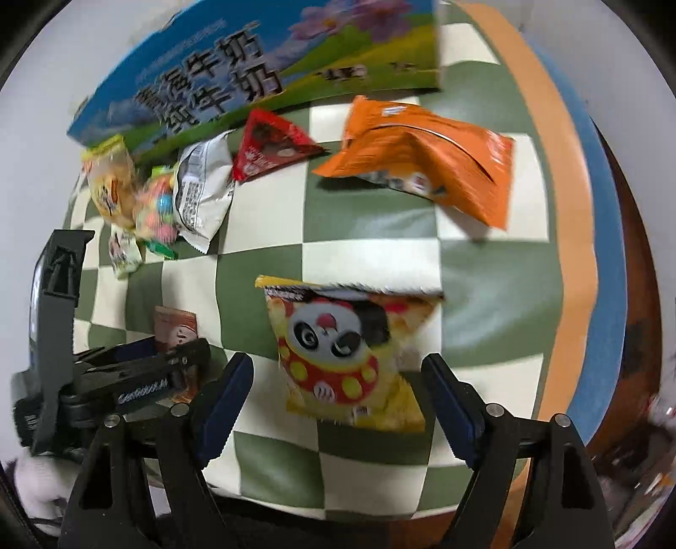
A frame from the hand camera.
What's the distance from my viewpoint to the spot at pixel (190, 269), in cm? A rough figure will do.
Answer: 22 centimetres
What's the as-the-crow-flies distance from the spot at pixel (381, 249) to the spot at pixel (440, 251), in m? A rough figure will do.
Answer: 0.04 metres
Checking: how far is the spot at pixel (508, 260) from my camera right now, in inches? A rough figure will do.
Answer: 6 inches
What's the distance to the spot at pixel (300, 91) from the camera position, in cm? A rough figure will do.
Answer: 16 centimetres
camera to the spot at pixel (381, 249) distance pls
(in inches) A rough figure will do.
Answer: 6 inches
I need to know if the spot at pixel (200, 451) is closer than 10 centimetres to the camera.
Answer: Yes
